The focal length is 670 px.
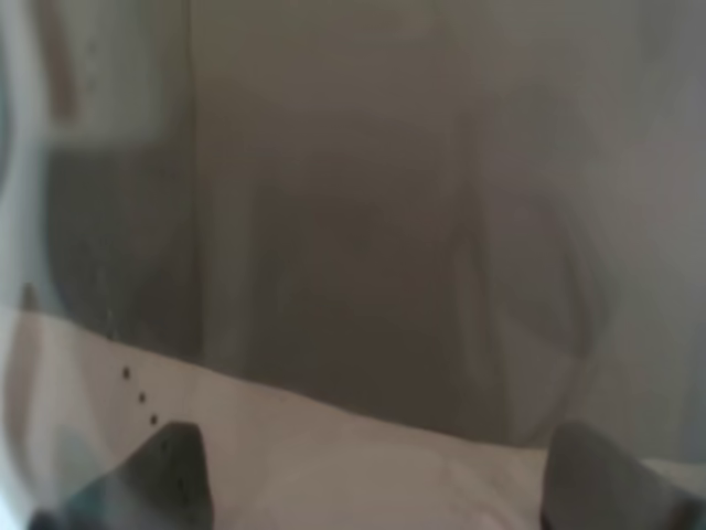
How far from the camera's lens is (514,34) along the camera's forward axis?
0.306m

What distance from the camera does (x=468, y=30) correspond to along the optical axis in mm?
306

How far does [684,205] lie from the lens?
0.316 m

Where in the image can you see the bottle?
(330, 220)

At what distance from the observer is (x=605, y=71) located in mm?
310

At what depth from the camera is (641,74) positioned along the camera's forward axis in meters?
0.312
